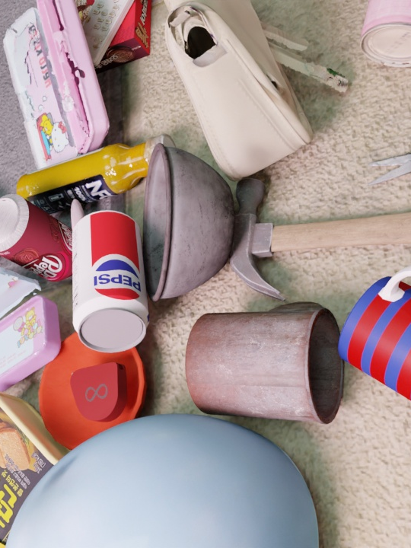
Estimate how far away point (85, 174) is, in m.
0.741
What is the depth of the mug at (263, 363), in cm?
58.2
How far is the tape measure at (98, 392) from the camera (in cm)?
64.9
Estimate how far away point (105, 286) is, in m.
0.637
